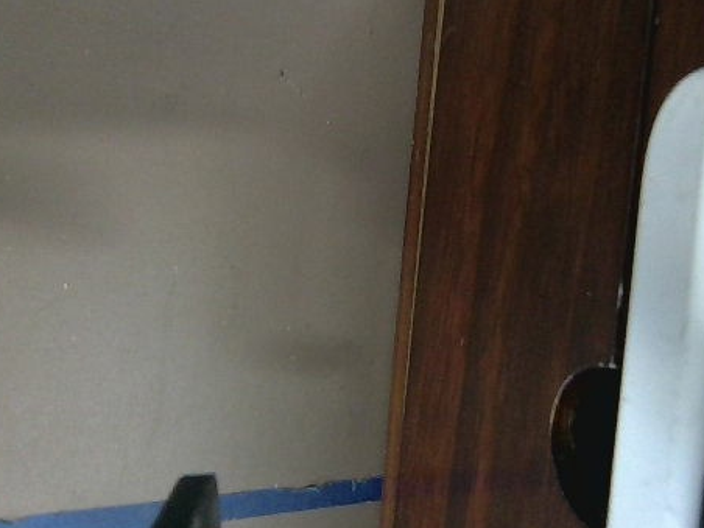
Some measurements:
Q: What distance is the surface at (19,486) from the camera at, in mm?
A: Depth: 236 millimetres.
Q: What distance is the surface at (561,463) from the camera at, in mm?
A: Depth: 190 millimetres.
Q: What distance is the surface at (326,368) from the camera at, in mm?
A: Depth: 271 millimetres.
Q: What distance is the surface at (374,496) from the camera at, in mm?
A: Depth: 288 millimetres.
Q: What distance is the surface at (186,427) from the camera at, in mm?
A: Depth: 254 millimetres.
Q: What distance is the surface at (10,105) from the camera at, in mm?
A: Depth: 218 millimetres.
